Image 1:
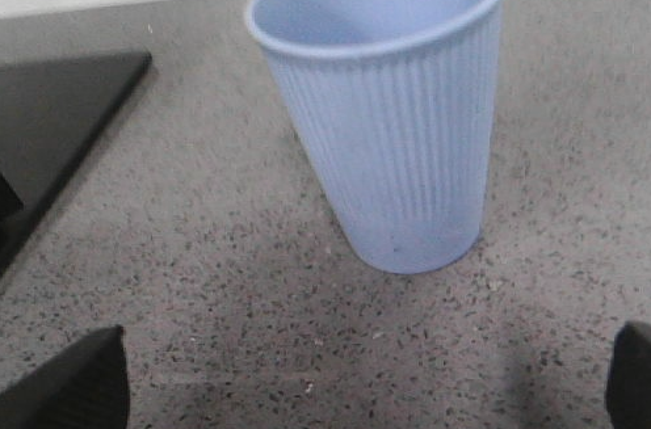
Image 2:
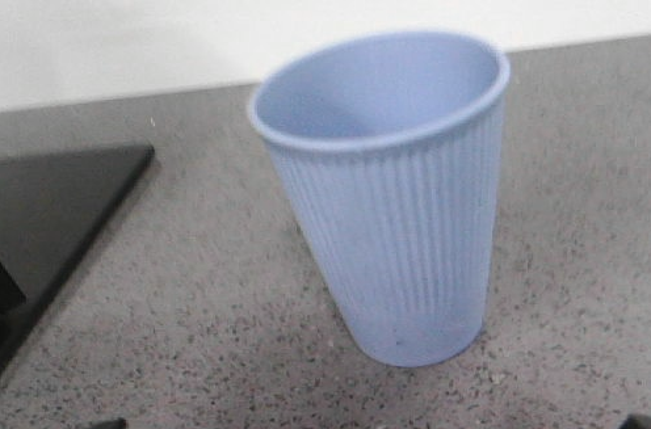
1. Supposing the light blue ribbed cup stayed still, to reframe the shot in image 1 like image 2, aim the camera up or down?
up
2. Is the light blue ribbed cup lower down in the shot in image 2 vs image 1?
yes
